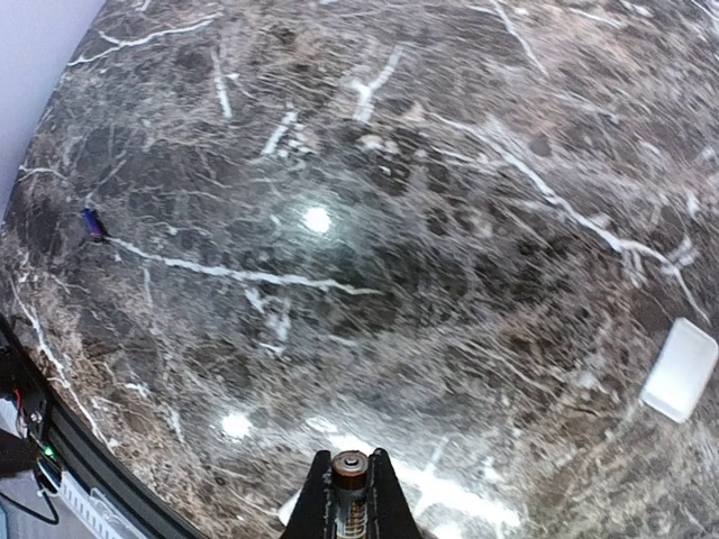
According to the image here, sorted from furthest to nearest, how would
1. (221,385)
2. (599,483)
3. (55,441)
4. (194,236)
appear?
(55,441) > (194,236) > (221,385) > (599,483)

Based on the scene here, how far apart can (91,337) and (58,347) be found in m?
0.066

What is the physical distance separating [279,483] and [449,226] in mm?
206

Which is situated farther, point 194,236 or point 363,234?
point 194,236

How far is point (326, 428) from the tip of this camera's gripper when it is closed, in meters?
0.149

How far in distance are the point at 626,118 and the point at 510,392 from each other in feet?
0.642

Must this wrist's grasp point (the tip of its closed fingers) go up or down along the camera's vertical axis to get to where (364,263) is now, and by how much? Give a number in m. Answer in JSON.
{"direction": "up", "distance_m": 0.056}

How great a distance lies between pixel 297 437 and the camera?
0.238 metres

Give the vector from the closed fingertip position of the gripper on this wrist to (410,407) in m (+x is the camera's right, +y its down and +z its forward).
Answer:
(0.037, 0.030, 0.127)

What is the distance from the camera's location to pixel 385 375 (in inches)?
8.92

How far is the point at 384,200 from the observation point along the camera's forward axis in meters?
0.239

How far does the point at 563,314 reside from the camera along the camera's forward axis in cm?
20.1

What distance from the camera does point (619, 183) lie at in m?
0.197

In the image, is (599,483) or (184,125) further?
(184,125)

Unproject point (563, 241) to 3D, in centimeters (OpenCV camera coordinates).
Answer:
(12.8, -1.7, 20.5)

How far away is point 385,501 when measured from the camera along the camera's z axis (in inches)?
2.69

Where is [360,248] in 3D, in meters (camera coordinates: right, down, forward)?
(0.007, -0.014, 0.240)

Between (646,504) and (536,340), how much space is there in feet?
0.476

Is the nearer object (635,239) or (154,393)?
(635,239)

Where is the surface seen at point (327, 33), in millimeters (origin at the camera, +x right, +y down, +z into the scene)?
(-17, -189, 268)

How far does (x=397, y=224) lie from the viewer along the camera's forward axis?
0.235 metres

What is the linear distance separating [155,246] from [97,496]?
26.3 centimetres

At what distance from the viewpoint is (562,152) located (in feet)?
0.688

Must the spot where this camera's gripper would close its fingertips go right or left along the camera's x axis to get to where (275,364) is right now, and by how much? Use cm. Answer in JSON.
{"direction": "left", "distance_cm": 4.9}

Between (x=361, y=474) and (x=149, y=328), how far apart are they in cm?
26.1

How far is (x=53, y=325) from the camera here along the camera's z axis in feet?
1.071

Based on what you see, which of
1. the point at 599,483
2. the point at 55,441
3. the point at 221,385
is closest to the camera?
the point at 599,483
